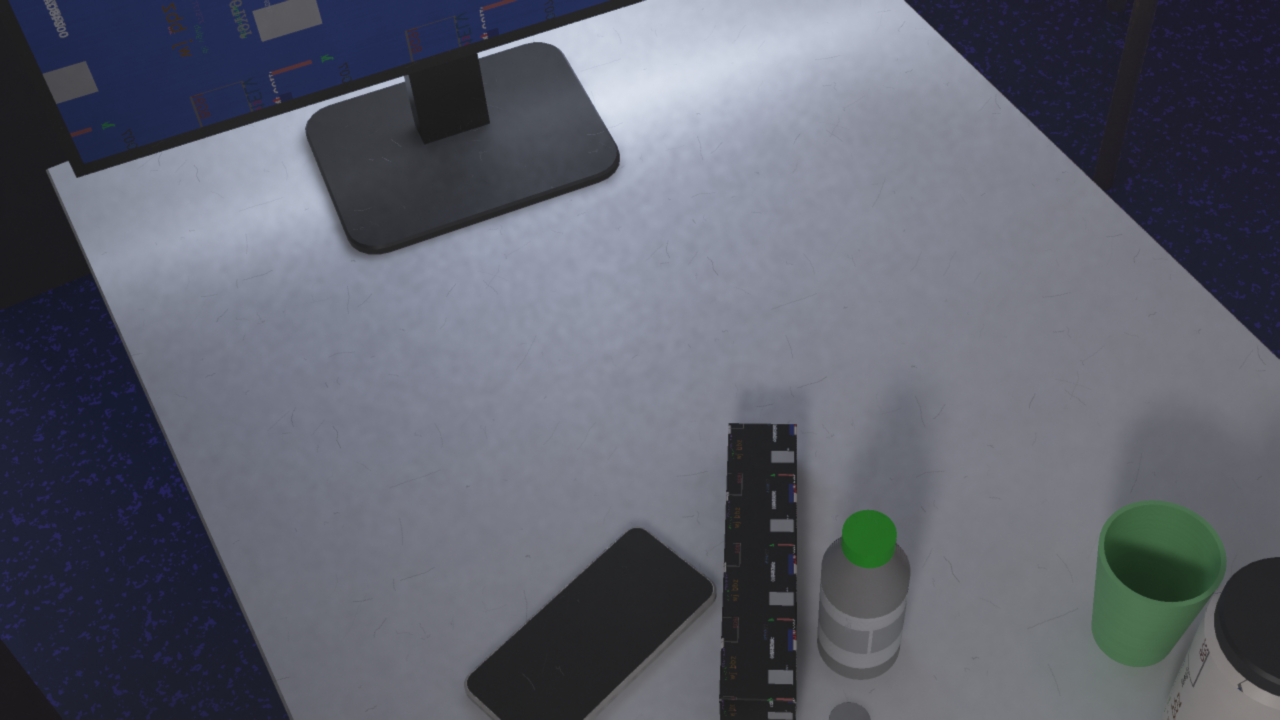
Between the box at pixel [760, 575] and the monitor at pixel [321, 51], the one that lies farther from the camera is the monitor.
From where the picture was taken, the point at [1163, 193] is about 221.1 cm away.
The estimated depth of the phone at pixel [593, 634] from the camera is 98.8 cm.
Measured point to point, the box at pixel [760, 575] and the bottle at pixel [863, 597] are 9.1 cm apart.
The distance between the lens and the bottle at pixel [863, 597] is 89.6 cm.
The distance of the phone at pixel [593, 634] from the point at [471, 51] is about 46.2 cm.
